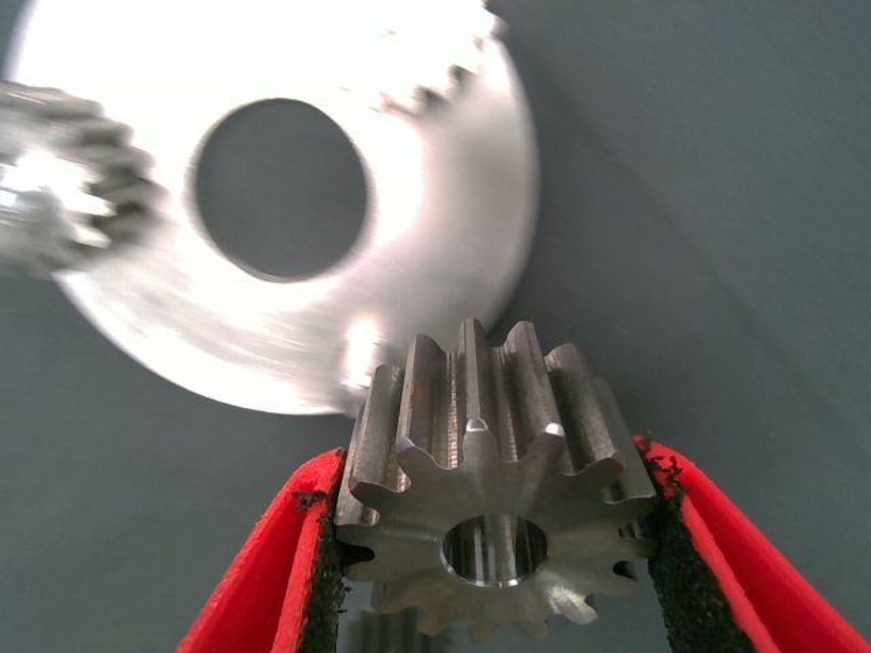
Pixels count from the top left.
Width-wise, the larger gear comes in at 4.4 centimetres.
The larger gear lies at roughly 7.4 centimetres from the camera.
